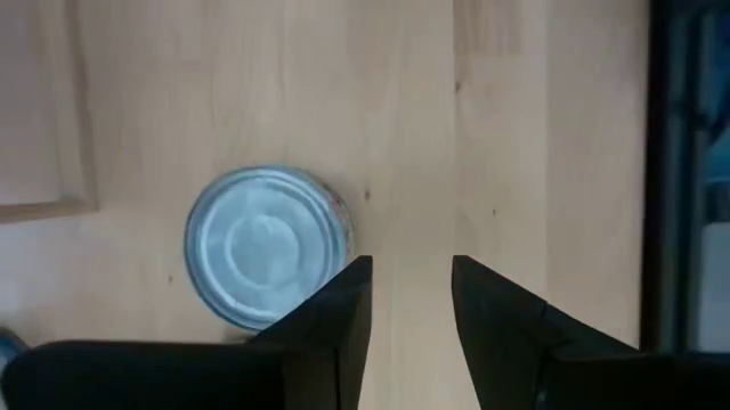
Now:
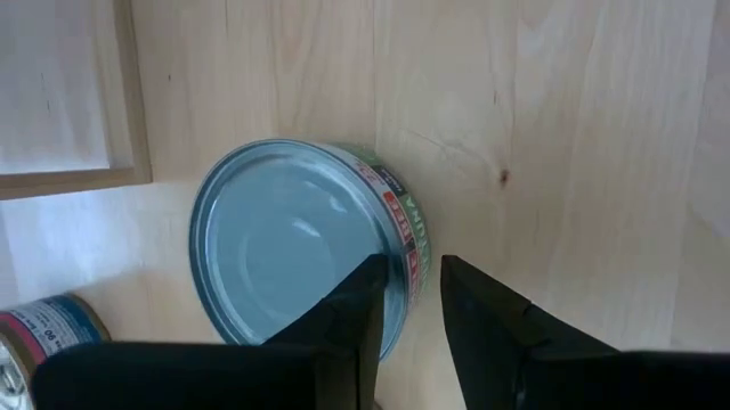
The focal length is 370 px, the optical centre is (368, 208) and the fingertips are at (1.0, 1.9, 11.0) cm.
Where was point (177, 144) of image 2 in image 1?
[126, 179]
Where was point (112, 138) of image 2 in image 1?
[63, 174]
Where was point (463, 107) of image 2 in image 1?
[343, 155]
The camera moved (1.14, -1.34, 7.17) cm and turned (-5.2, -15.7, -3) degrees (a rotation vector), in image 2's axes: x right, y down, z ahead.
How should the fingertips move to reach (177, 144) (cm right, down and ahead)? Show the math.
In image 1: (126, 179)
Lens distortion: small
Corrected for the turn = (126, 179) rotated by (5.2, 15.7, 3) degrees = (252, 142)
Disparity in x = 252 - 177 = 75 px
Pixels from centre = 252 - 368 = -116 px
Depth = (focal length * move right - pixels from centre * move ahead) / disparity = (370 * 1.14 - (-116) * 7.17) / 75 = (421.8 - (-831.72)) / 75 = 1253.52 / 75 = 16.7 cm
Right of the camera = (x - centre x) * depth / focal length = (177 - 368) * 16.7 / 370 = -8.6 cm
Down from the camera = (y - centre y) * depth / focal length = (144 - 208) * 16.7 / 370 = -2.9 cm
Offset = (right, down, depth) - fingertips = (-8.6, -2.9, 16.7) - (1.0, 1.9, 11.0) = (-9.6, -4.8, 5.7) cm
Is that point where the fingertips would close? no
